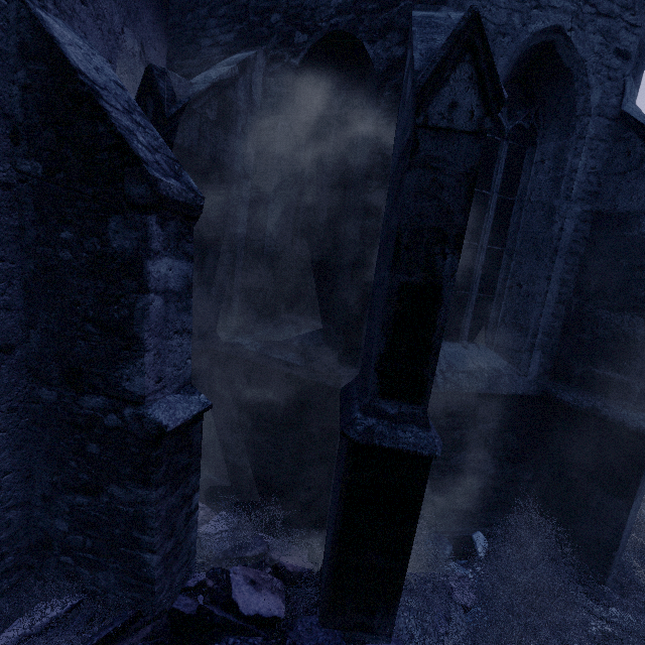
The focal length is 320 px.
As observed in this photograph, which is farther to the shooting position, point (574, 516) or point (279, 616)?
point (574, 516)

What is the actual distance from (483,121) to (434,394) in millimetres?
2742

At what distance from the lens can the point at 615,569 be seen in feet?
13.1

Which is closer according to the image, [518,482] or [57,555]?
[57,555]

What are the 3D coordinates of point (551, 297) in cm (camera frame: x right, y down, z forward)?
(292, -31, 411)

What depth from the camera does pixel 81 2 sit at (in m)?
2.78

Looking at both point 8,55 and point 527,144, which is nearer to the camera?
point 8,55

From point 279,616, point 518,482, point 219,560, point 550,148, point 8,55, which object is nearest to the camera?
point 8,55

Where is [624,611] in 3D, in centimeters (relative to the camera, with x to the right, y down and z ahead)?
(337, 322, 360)

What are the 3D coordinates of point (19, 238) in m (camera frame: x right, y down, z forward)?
(-2.36, -0.65, 2.51)

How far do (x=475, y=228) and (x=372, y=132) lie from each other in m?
1.79

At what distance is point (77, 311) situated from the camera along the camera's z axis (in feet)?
8.28

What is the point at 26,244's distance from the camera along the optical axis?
2506 mm

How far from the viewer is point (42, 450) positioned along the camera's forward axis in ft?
9.23

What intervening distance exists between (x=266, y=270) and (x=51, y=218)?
2.55 m

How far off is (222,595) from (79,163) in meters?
3.68

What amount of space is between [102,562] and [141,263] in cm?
270

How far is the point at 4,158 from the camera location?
7.72 ft

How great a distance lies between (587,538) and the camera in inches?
154

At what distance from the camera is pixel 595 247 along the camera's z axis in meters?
3.99

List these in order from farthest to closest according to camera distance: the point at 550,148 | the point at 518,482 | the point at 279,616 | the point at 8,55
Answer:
the point at 518,482 > the point at 550,148 > the point at 279,616 > the point at 8,55

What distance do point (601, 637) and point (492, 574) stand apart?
39.1 inches

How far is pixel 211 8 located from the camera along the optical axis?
4.59 m
